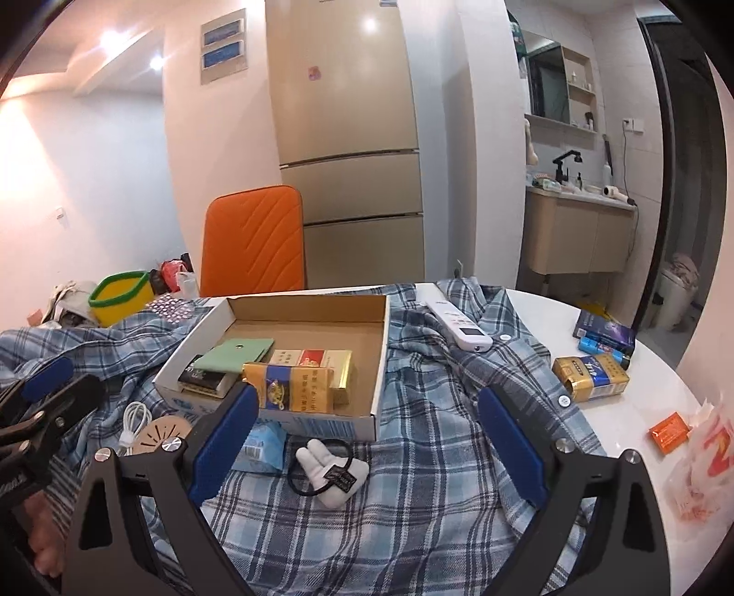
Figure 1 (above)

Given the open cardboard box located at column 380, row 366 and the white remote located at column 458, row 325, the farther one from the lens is the white remote.
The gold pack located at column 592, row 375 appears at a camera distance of 21.0 cm.
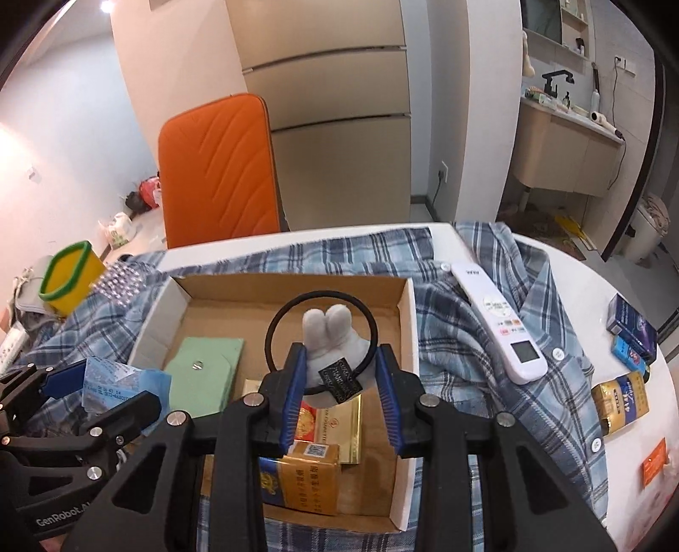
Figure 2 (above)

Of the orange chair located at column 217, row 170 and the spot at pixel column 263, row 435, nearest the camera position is the spot at pixel column 263, row 435.
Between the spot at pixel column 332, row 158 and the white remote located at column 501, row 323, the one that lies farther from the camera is the spot at pixel column 332, row 158.
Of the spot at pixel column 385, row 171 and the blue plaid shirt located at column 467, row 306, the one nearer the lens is the blue plaid shirt located at column 467, row 306.
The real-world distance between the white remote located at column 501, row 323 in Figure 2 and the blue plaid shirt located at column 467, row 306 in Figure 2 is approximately 3.4 cm.
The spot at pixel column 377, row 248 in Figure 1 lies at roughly 109.9 cm from the camera.
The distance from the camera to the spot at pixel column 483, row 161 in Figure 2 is 89.2 cm.
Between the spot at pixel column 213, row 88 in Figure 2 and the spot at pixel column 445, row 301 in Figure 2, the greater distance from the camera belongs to the spot at pixel column 213, row 88 in Figure 2.
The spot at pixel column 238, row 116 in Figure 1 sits 122.5 cm from the camera.
